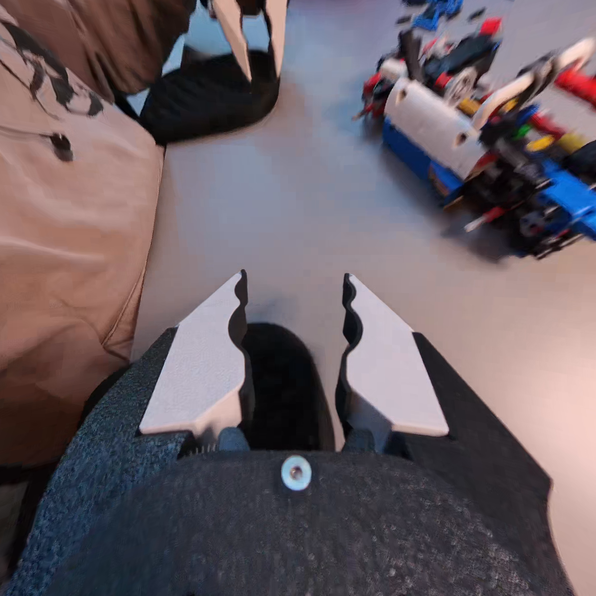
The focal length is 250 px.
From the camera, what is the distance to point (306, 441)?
14.9cm

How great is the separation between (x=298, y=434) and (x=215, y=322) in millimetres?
97

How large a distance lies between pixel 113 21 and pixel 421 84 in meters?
0.385

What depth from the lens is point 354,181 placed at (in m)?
0.232

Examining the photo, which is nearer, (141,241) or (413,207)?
(413,207)

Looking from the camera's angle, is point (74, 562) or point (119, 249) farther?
point (119, 249)

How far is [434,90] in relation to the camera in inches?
7.53

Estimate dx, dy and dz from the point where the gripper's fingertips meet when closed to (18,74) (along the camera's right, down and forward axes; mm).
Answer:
(-232, -172, 55)

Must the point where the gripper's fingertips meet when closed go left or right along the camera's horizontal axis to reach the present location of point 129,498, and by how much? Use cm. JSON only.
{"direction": "left", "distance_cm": 3.1}

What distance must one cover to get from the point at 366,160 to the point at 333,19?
0.258 metres

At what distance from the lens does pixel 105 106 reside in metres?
0.274

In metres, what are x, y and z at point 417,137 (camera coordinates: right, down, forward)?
(0.095, -0.127, 0.198)

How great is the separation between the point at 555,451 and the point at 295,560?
177 millimetres

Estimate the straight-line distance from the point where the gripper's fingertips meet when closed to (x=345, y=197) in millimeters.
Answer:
116

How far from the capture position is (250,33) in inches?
14.32

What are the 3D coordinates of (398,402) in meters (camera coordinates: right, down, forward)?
(0.027, 0.028, 0.067)

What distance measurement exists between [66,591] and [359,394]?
0.205 feet

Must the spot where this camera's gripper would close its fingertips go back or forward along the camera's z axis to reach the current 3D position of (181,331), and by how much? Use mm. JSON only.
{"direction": "back", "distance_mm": 62}

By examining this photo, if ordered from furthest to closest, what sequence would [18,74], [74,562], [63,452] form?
[63,452], [18,74], [74,562]

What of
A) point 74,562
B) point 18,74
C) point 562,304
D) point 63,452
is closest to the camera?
point 74,562

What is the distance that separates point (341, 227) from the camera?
0.218 metres

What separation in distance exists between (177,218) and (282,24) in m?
0.220

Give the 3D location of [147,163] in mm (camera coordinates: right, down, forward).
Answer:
(-165, -148, 275)

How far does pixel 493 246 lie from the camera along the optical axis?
18.3cm

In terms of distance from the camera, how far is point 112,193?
0.234 meters

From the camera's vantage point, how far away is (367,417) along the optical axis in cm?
6.9

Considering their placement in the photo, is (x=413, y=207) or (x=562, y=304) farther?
(x=413, y=207)
